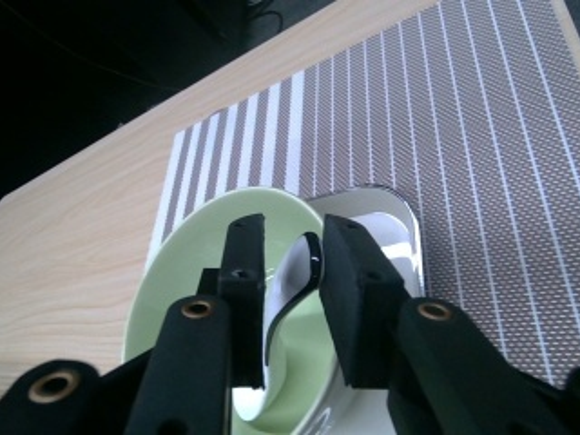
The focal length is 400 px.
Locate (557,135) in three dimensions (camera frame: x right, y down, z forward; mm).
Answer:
(122, -38, 191)

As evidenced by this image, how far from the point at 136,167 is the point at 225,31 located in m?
1.401

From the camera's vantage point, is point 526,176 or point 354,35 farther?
point 354,35

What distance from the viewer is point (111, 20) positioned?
1.359 meters

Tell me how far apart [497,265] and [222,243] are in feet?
0.428

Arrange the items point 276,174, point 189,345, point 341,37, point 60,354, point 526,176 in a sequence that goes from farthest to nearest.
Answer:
point 60,354, point 341,37, point 276,174, point 526,176, point 189,345

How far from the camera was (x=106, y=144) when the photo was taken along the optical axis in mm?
489

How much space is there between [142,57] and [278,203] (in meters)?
1.558

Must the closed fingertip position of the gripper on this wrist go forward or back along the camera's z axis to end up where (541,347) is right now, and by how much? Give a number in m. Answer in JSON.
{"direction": "forward", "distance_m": 0.048}

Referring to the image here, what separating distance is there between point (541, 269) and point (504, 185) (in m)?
0.043

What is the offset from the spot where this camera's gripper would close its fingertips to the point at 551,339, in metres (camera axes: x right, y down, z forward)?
(0.101, 0.040, 0.047)

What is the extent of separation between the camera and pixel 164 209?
0.347 m

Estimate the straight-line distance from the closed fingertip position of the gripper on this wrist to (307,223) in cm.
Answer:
5.9

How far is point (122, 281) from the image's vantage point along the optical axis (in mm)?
338

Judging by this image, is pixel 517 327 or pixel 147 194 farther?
pixel 147 194

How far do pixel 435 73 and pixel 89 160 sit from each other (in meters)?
0.434

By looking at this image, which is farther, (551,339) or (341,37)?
(341,37)

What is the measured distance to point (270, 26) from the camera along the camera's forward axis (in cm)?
168.4

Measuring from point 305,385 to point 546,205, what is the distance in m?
0.136

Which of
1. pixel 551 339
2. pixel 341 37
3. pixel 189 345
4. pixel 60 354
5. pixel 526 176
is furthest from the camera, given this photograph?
pixel 60 354

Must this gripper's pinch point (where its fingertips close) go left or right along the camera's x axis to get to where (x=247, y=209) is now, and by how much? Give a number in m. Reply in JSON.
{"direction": "left", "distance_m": 0.020}

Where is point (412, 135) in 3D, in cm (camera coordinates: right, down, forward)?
(7.0, -4.8, 23.5)

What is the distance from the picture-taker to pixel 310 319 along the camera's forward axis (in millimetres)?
210

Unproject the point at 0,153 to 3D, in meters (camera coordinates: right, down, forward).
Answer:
(-0.973, -0.217, 1.233)

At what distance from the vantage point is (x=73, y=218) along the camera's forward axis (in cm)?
45.1

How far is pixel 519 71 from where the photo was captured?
0.215 meters

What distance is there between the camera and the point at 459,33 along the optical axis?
247 millimetres
